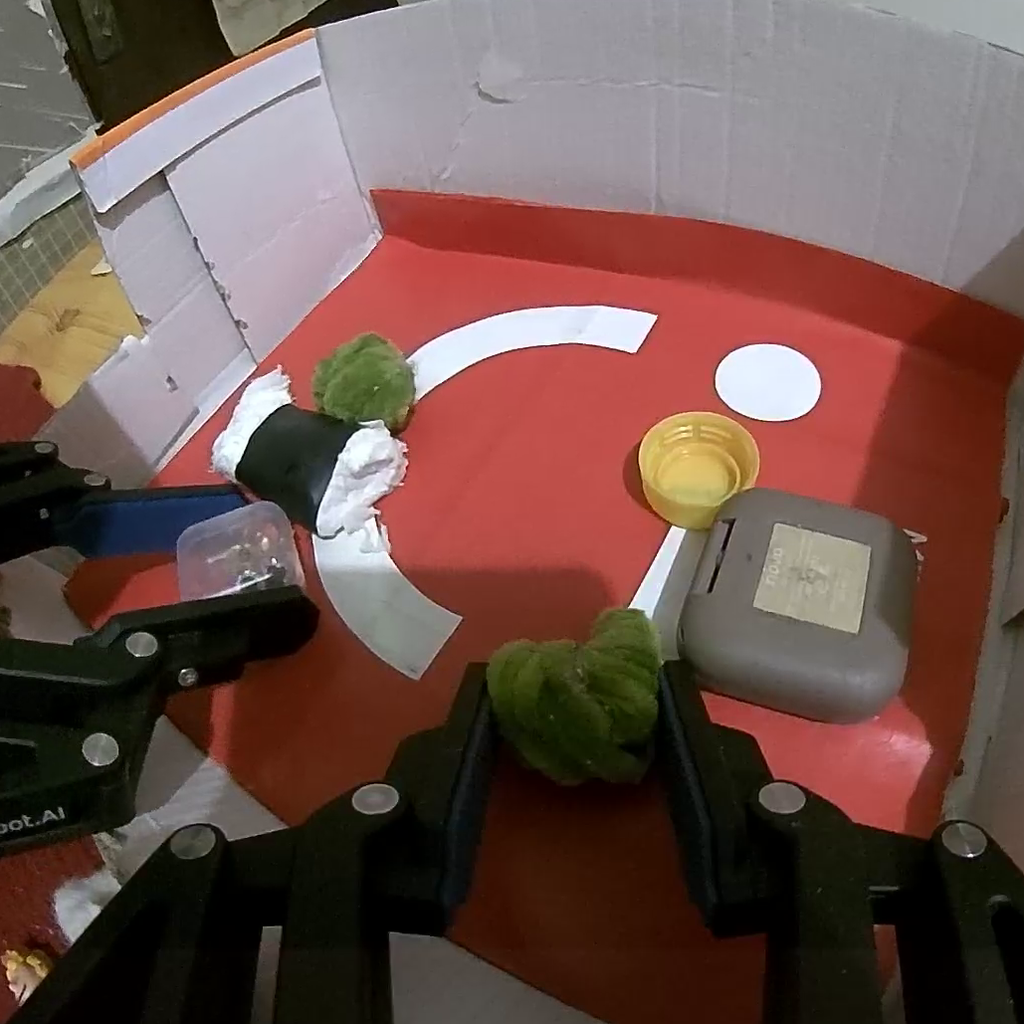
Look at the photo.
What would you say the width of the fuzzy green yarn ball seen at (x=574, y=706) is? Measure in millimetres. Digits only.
29
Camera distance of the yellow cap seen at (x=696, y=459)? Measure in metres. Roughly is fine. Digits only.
0.16
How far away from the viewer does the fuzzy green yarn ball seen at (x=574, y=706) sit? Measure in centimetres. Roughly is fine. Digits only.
10
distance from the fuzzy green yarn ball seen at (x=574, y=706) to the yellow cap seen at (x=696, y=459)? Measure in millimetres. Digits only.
80
